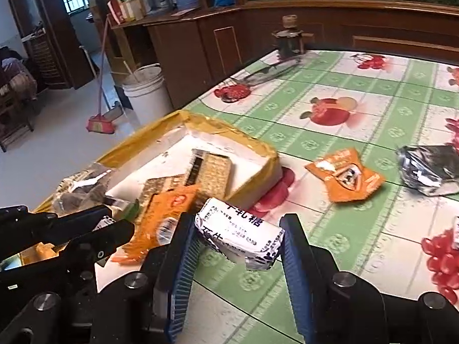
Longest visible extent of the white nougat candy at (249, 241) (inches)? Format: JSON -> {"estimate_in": 1.3}
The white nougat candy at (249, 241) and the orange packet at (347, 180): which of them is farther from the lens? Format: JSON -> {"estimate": "orange packet"}
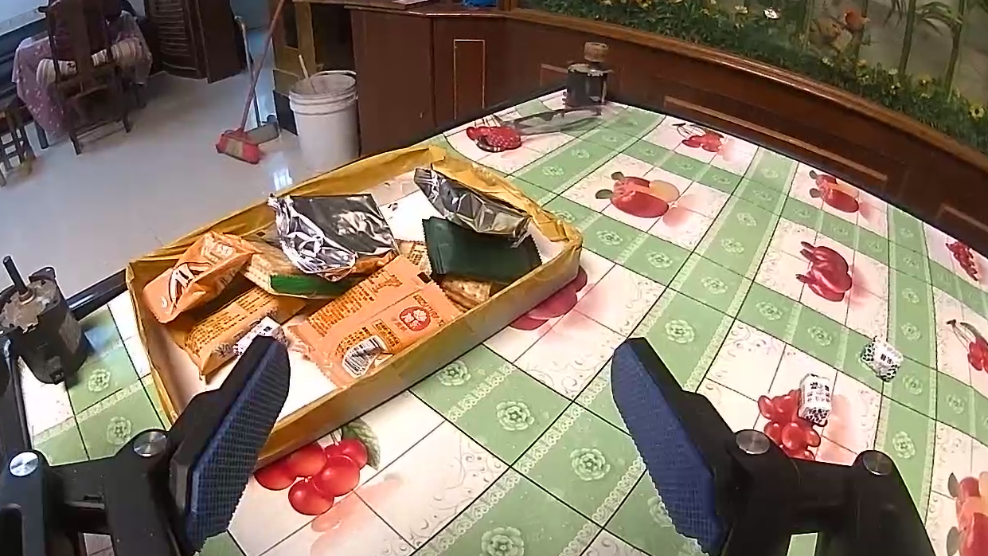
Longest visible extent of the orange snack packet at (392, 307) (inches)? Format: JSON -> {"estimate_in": 3.4}
